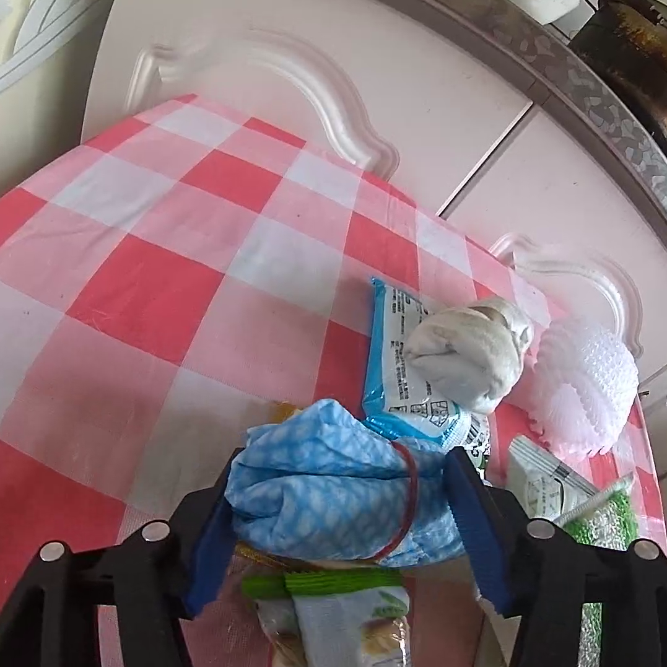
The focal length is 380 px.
1. A time-of-flight sensor at the camera times light round trips. Which gives the shorter round trip: the knotted white rag seen at (469, 350) or the packet seen at (352, 613)?
[A] the packet [B] the knotted white rag
[A] the packet
2. To stop the knotted white rag seen at (469, 350) from being pushed sideways into the packet seen at (352, 613), which side of the knotted white rag seen at (469, 350) should a stopper go on, right or left, as the camera sees it?
[A] right [B] left
[B] left
3. Someone told to hand over the right one of the knotted white rag seen at (469, 350) and the packet seen at (352, 613), as seen in this photo, gives the knotted white rag seen at (469, 350). Was that wrong?
[A] yes [B] no
[B] no
4. If this photo were rotated 180 degrees, which would then sit nearer the bottom edge, the packet seen at (352, 613) or the knotted white rag seen at (469, 350)?
[A] the knotted white rag [B] the packet
[A] the knotted white rag
